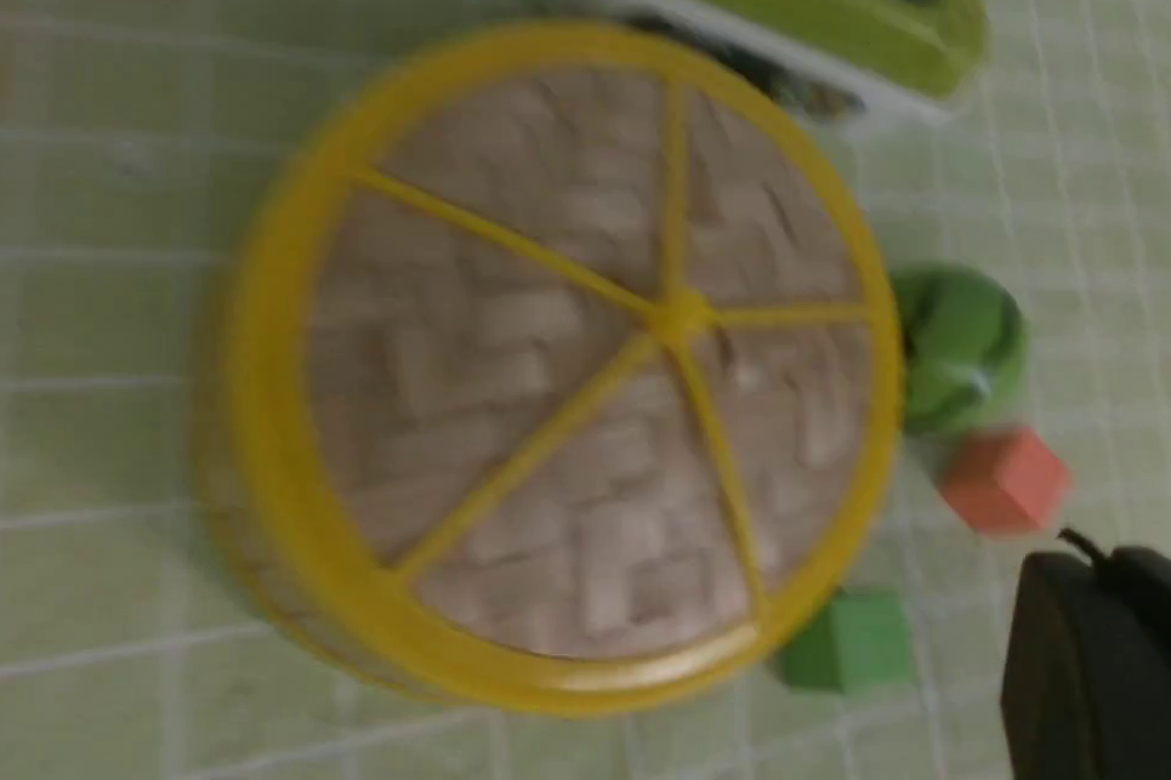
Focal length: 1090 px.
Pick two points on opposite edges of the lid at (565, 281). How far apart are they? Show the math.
True size ≈ 20.5 cm
Opposite edges: (511, 707), (598, 26)
Apparent size = sqrt((598 - 511)^2 + (707 - 26)^2) = 687 px
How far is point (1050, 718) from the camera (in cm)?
10.2
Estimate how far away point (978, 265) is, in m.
0.531
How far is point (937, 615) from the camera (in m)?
0.449
